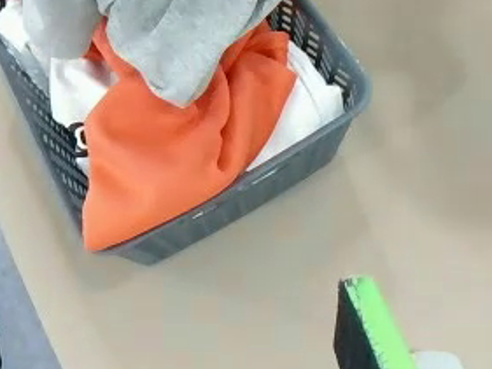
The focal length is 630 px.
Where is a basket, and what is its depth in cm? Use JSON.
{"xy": [324, 55], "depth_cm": 44.4}
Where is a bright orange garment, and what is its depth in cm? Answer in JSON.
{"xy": [160, 156], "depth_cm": 38.9}
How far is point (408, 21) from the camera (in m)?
0.558
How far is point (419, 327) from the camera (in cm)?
45.6
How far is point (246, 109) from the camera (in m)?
0.423
